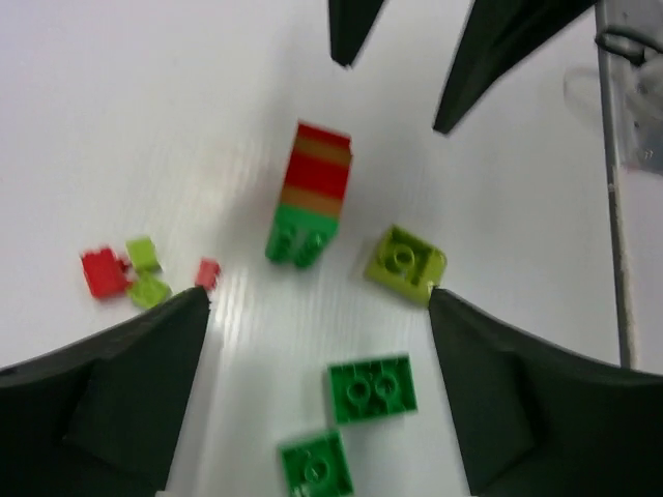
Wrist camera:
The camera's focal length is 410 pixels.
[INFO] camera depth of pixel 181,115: 260 millimeters
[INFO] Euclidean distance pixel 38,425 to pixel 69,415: 8 millimeters
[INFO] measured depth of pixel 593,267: 301 millimeters
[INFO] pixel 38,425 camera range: 65 millimeters
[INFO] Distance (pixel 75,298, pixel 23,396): 181 millimeters
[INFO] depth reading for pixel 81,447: 76 millimeters
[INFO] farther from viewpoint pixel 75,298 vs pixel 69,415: pixel 75,298
